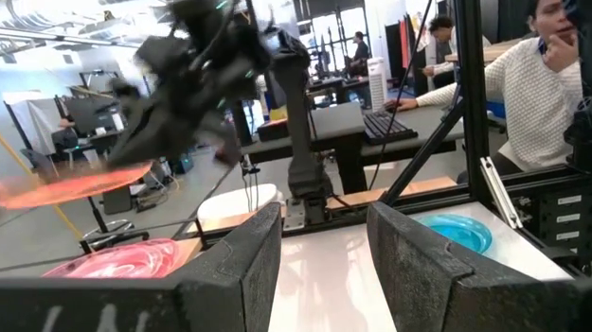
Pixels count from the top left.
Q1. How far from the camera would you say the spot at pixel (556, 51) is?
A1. 101.2 cm

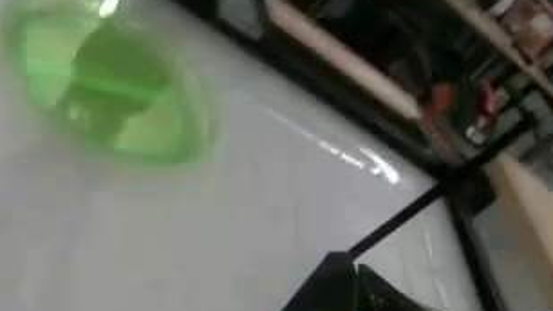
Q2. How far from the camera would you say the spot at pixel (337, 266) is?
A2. 9.9 cm

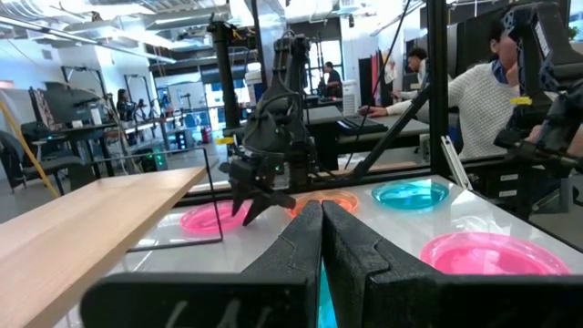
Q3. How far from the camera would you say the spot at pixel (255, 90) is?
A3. 129.3 cm

